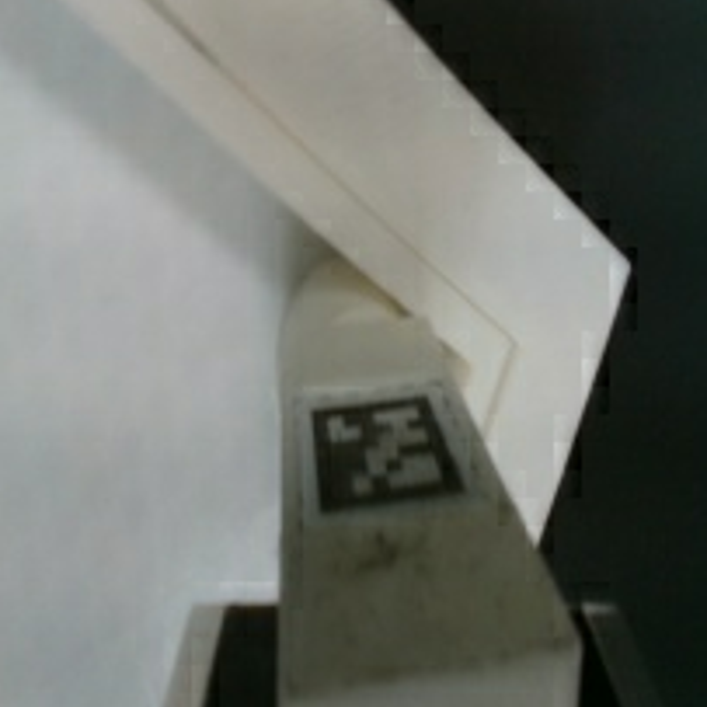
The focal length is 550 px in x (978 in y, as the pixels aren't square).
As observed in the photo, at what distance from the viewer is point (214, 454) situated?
0.469ft

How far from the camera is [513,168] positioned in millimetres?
115

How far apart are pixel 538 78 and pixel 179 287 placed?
95 millimetres

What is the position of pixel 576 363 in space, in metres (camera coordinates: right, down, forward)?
(0.051, 0.001, 0.126)

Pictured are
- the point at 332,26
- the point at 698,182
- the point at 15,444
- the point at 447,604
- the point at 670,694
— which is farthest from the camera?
the point at 670,694

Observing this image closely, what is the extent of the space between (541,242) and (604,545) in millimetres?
79

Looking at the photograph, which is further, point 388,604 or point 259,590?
point 259,590

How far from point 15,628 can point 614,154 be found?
0.17 metres

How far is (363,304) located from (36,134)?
7.5cm

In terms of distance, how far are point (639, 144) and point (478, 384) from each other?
6.7 centimetres

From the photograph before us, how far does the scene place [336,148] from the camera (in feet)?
0.36

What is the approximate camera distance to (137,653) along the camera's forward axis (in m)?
0.15

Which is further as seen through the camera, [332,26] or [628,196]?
[628,196]

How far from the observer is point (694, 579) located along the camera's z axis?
0.18 metres

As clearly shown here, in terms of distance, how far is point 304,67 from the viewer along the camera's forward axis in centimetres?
10.5

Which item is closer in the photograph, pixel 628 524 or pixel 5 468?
pixel 5 468

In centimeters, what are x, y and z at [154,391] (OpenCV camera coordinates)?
(-4.9, 0.5, 13.8)

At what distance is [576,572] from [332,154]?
0.11 metres

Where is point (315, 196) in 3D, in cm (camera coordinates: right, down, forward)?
(-0.8, -1.8, 11.0)

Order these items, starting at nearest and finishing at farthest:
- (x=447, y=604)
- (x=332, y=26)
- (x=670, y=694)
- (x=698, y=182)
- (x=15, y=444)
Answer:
(x=447, y=604) < (x=332, y=26) < (x=15, y=444) < (x=698, y=182) < (x=670, y=694)

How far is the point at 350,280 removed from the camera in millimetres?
125

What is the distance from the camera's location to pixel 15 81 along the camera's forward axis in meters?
0.12

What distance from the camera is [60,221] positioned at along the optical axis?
127 mm
